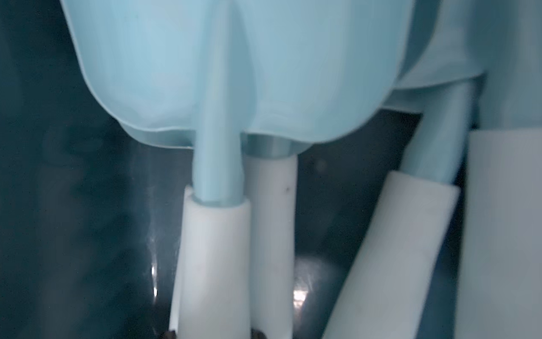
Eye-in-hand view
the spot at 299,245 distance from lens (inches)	4.5
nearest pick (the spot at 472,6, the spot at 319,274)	spot at 472,6
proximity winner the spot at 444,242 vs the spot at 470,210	spot at 470,210
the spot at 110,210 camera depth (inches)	3.9
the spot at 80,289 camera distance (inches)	3.4
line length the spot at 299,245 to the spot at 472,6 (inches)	3.1
